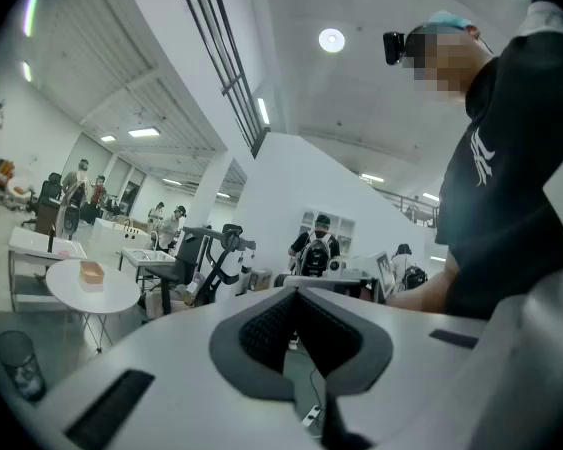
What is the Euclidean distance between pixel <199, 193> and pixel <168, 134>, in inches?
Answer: From pixel <199, 193> to pixel <168, 134> it is 71.5 in.
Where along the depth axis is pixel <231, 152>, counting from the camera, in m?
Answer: Pixel <231, 152> appears at a camera distance of 2.281 m.
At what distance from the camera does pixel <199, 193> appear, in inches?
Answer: Seen from the camera, pixel <199, 193> lies at a depth of 84.1 in.
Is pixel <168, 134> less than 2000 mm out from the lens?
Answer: Nope.
